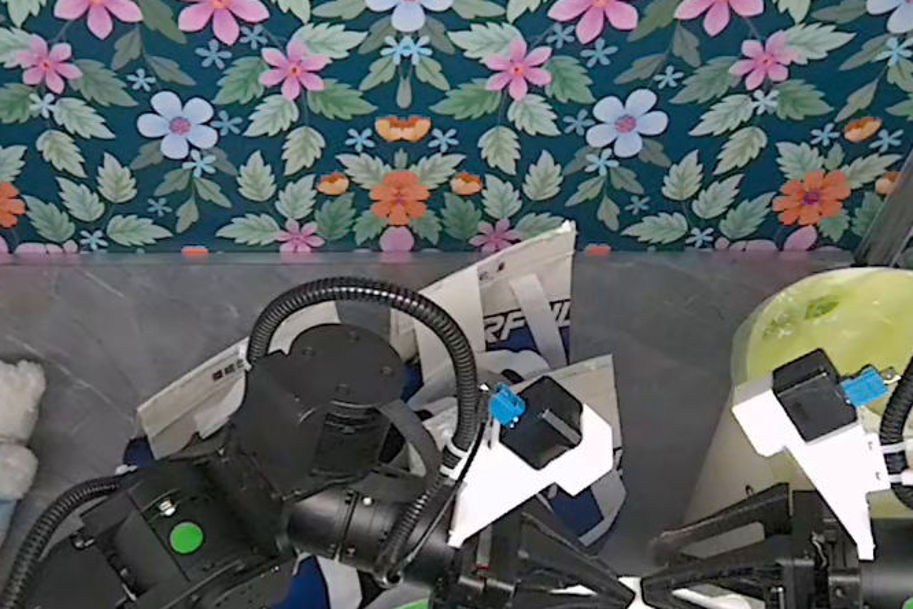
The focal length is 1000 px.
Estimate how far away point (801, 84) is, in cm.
107.8
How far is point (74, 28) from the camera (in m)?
1.027
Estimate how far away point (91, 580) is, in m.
0.455
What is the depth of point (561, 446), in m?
0.462
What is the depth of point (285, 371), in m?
0.461
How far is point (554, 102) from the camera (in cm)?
110.4
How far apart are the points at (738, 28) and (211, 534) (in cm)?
82.8
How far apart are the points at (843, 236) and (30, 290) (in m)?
1.006
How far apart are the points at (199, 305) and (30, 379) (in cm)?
25.6
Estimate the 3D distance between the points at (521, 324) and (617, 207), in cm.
34.4
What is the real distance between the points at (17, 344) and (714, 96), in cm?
82.7
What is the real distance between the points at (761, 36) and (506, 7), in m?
0.271
